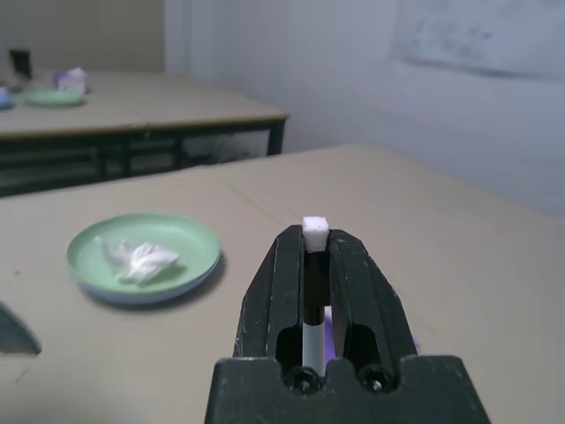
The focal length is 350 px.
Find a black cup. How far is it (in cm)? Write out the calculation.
Position in the image: (18, 55)
Edges: (19, 49), (21, 74)
Apparent size = sqrt((21 - 19)**2 + (74 - 49)**2) = 25 px
Actual size ~ 9.2 cm
Distance from the camera = focal length * actual size / apparent size = 350 * 9.2 / 25 = 128.8 cm
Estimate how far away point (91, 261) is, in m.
0.43
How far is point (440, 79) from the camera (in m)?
1.26
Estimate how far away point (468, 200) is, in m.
0.84
